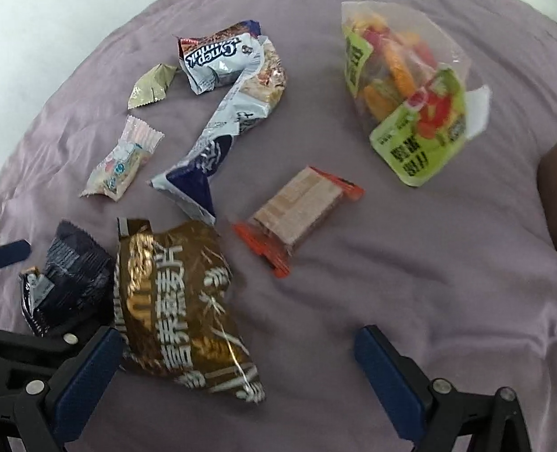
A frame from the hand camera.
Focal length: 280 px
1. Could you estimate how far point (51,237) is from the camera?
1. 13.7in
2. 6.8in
2
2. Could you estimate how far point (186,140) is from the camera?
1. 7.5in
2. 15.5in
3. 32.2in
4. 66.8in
1
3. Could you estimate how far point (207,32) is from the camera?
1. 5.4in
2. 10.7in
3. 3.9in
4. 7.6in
2
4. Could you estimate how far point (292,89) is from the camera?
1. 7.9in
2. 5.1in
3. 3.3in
1
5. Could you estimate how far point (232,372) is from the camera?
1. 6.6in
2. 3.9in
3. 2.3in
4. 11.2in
2
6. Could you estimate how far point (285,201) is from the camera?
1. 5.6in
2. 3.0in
1
